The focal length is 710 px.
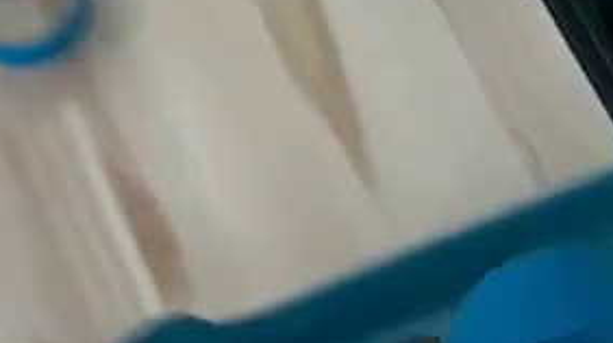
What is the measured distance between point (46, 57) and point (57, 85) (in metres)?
0.013

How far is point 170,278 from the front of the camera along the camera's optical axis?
0.311m

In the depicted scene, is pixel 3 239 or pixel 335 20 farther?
pixel 335 20

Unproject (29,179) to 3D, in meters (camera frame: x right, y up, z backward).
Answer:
(-0.121, -0.004, -0.326)

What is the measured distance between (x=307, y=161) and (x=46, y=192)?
4.53 inches

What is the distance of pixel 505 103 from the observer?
336 millimetres

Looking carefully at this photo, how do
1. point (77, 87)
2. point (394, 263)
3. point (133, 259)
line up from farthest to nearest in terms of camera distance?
1. point (77, 87)
2. point (133, 259)
3. point (394, 263)

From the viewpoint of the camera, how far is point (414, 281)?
0.269m

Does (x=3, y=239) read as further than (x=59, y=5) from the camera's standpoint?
No

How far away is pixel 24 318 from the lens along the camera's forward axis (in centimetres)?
30.6

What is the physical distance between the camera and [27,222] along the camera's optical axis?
1.047 ft

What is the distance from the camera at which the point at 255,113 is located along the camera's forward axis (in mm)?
335

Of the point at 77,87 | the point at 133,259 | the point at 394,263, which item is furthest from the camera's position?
the point at 77,87

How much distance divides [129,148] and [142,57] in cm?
4.5

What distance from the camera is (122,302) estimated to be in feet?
1.009

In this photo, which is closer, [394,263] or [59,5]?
[394,263]

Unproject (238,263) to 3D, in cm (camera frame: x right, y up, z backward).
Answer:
(-2.9, -4.1, -31.3)

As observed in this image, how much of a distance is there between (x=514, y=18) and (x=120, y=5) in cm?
19.0

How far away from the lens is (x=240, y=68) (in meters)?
0.342

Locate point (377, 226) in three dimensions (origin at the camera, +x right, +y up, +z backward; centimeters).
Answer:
(3.2, -2.5, -31.7)

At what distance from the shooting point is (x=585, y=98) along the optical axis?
33.7 centimetres

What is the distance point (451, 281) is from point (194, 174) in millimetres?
126

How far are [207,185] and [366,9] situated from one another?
0.116 meters
